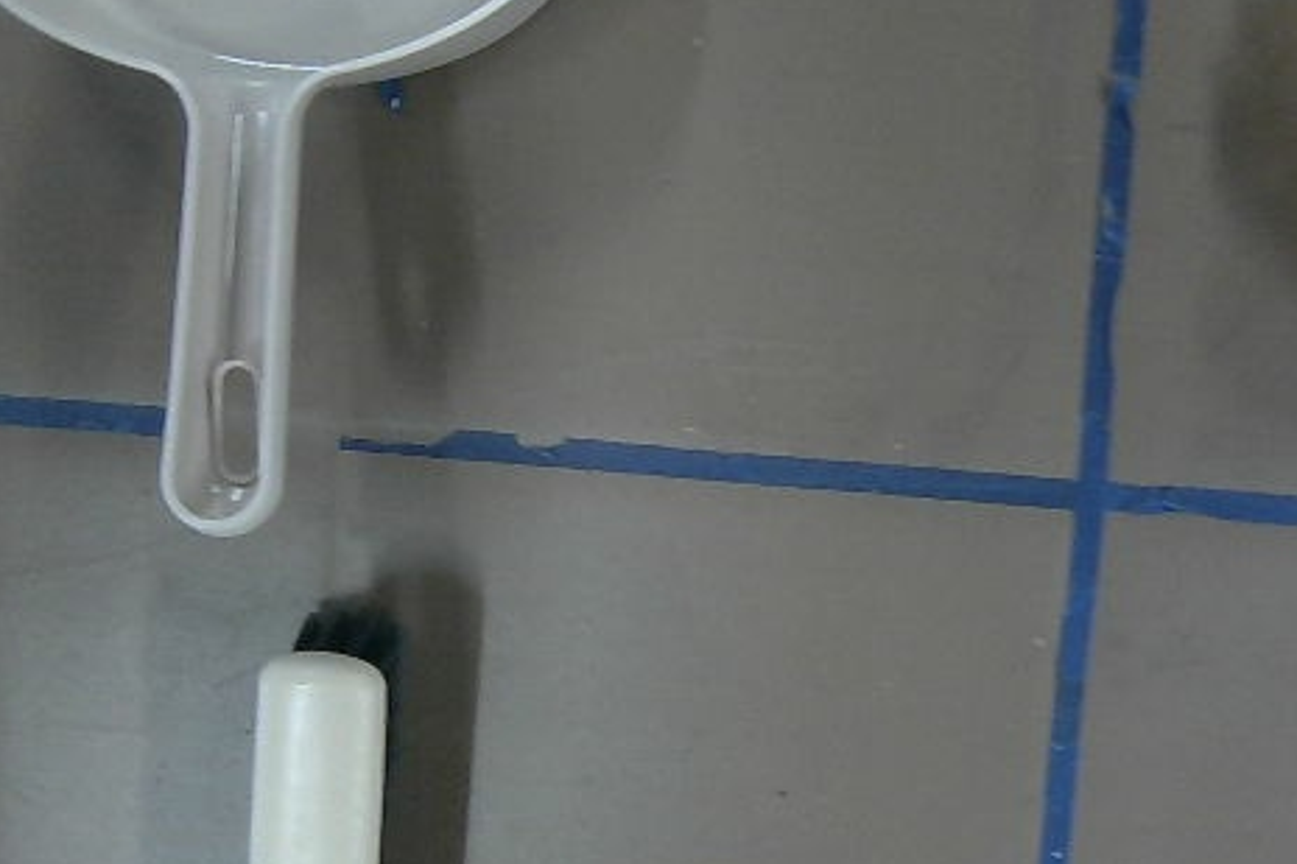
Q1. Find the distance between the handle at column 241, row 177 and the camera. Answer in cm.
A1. Approximately 36.7 cm.

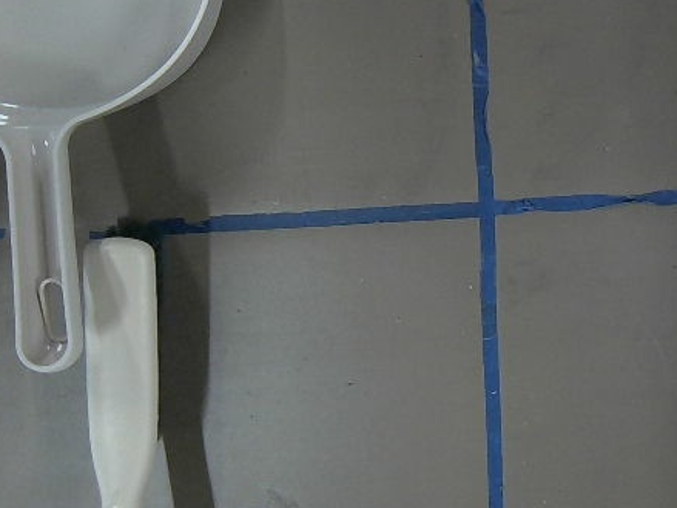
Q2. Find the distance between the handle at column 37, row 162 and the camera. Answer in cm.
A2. Approximately 37.5 cm.

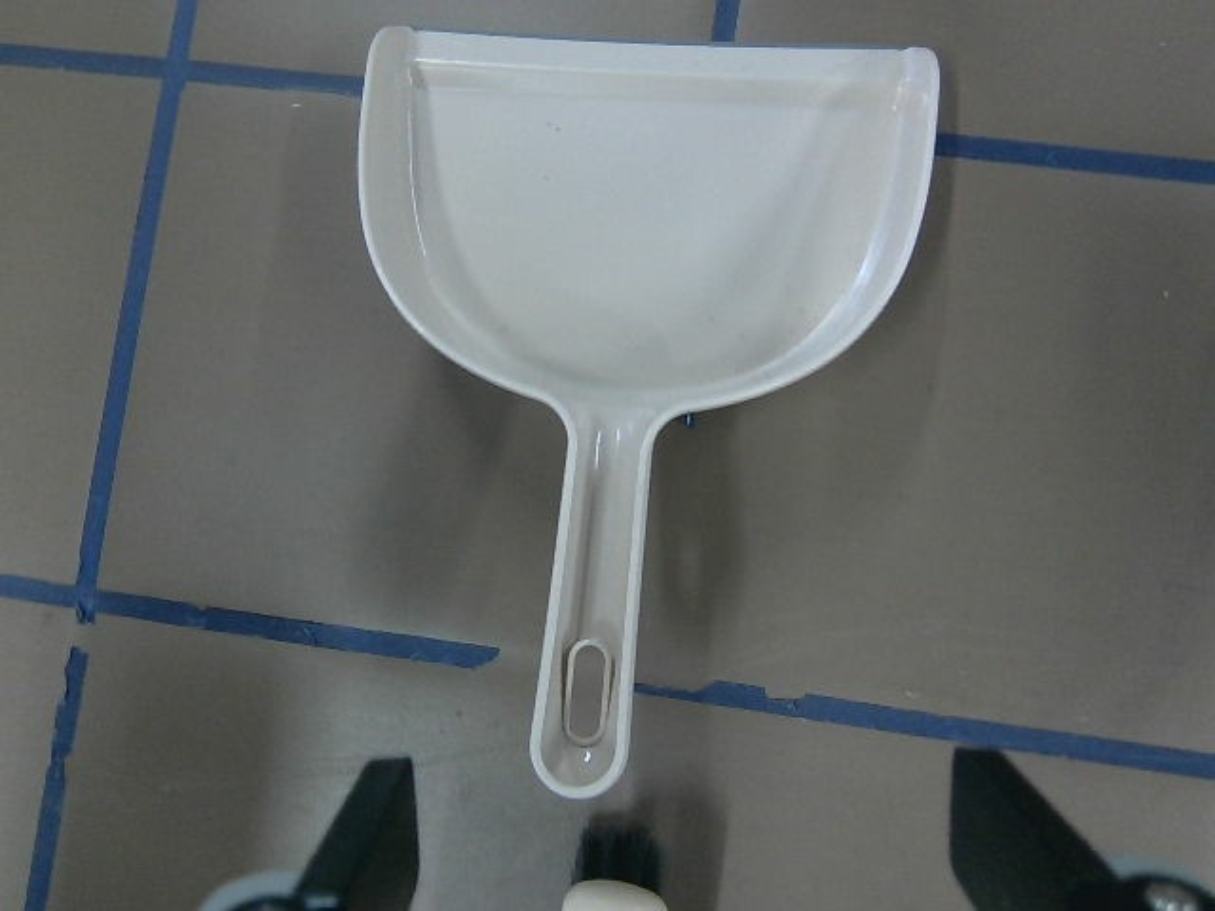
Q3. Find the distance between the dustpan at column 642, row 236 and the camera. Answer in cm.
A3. Approximately 37.8 cm.

